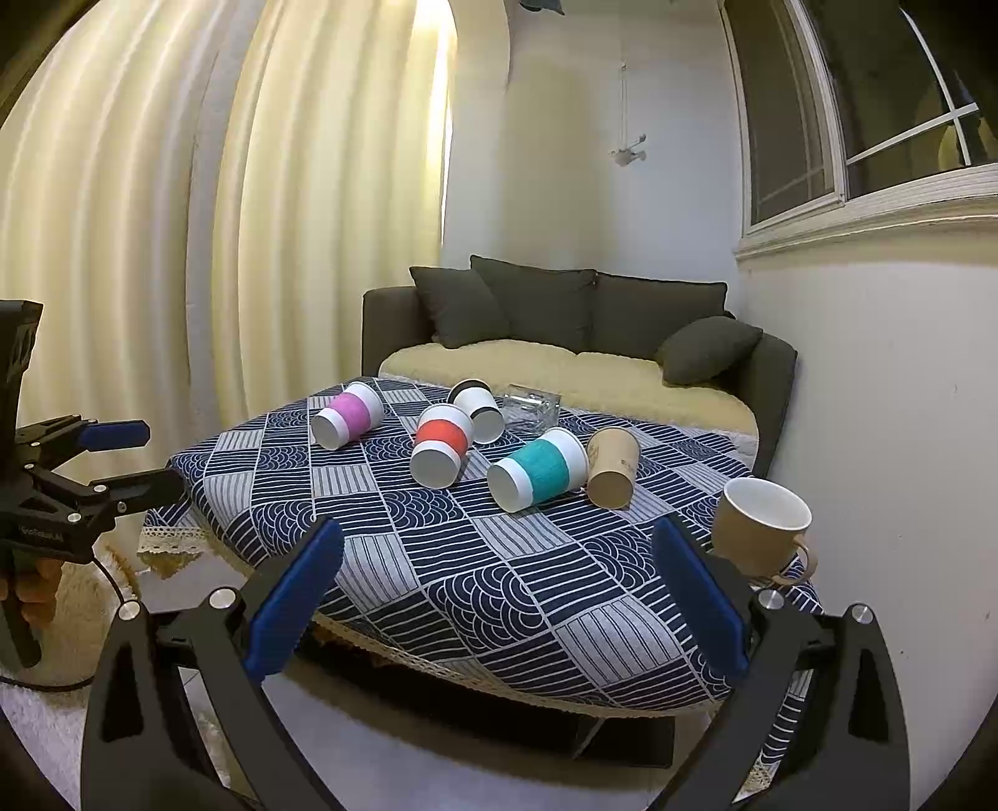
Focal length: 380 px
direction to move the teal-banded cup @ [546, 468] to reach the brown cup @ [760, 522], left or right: right
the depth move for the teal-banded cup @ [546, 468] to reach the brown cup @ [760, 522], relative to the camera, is closer
